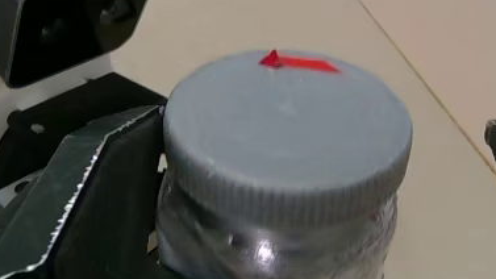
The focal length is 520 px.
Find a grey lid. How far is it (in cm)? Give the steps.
Location: (283, 146)
Edges: (165, 139), (411, 139)
Size in pixels = 411 - 165 = 246 px
Real size ≈ 4.2 cm
Depth = focal length * real size / size in pixels = 520 * 4.2 / 246 = 8.9 cm
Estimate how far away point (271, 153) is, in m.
0.08
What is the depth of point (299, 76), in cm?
10.2
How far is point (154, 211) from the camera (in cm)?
9.4
